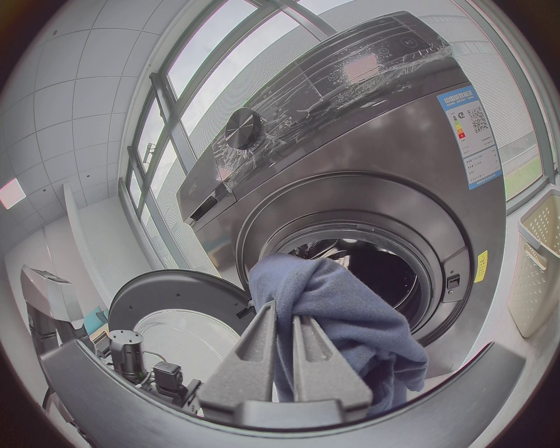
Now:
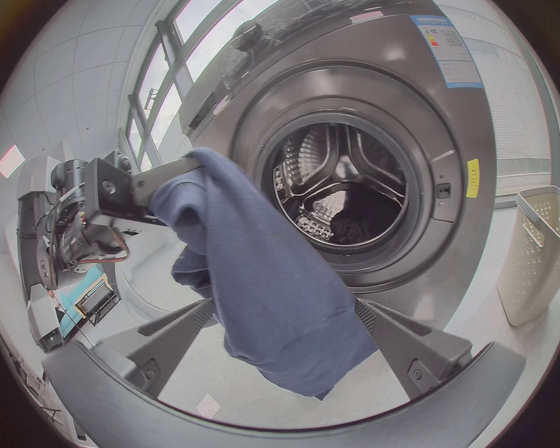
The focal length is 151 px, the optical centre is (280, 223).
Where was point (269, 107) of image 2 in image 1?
[276, 215]
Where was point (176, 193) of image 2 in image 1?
moved
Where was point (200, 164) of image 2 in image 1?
moved
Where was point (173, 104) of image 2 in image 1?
[171, 160]
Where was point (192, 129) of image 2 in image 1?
[195, 220]
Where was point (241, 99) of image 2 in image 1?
[244, 204]
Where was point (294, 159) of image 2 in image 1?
hidden
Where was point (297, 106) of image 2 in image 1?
[307, 218]
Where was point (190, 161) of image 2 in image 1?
moved
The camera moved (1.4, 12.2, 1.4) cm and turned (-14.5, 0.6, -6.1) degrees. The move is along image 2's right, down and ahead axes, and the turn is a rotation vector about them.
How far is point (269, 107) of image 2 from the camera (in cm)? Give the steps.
In image 1: (276, 215)
Lens distortion: too large to triangulate
Estimated depth ≈ 21.5 cm
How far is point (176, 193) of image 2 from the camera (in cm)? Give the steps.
In image 1: it moved, so can't triangulate
Estimated depth ≈ 9.2 cm
